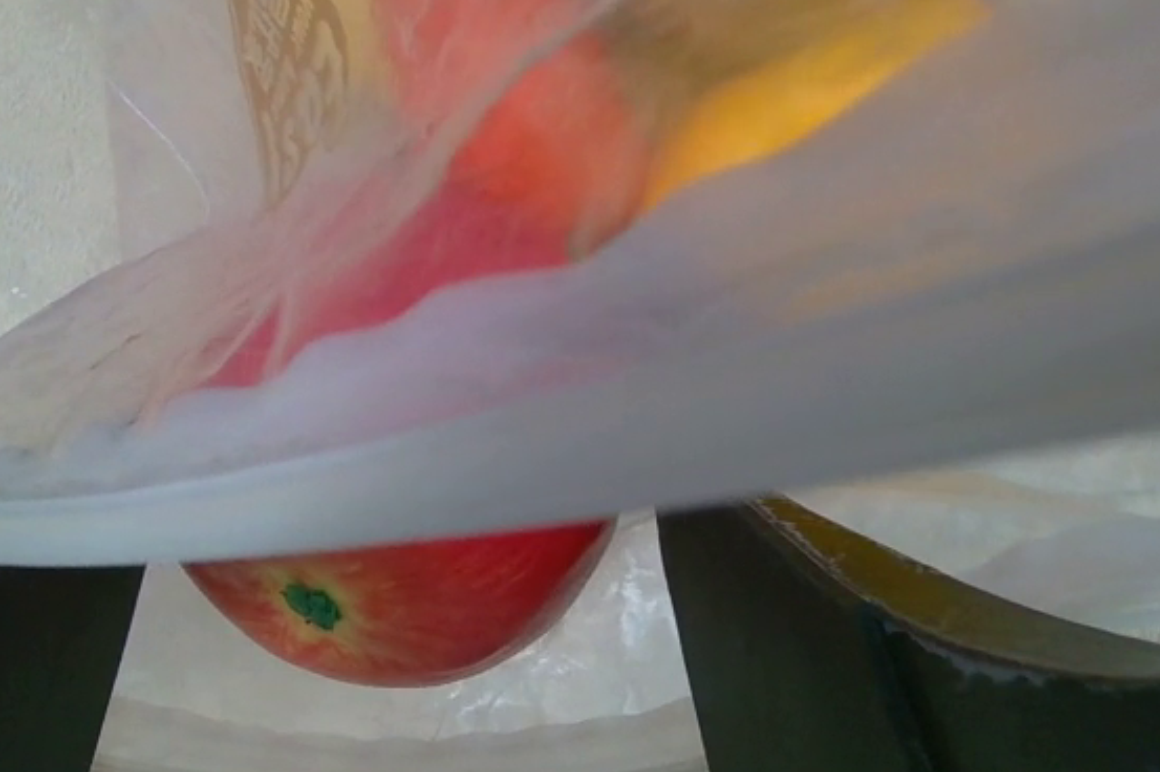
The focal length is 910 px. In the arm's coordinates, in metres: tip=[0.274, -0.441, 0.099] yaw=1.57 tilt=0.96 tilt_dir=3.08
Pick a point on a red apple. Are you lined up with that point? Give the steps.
Red apple: at (361, 638)
Going straight down, the gripper lands at: (391, 435)
Error right in the image ≈ -0.006 m
Error up in the image ≈ -0.026 m
Image right, in the arm's axes = (cos(yaw), sin(yaw)) = (cos(1.57), sin(1.57)) = (0.001, 1.000)
Image up, in the arm's axes = (-sin(yaw), cos(yaw)) = (-1.000, 0.001)
Move = error right × image right + error up × image up = -0.006 × (0.001, 1.000) + (-0.026) × (-1.000, 0.001) = (0.026, -0.006) m
Goal = tip + move = (0.274, -0.441) + (0.026, -0.006) = (0.300, -0.447) m
Length of the move = √(0.026² + (-0.006)²) = 0.027 m
Lined up (within 0.02 m)? 0.027 ≥ 0.02, so no
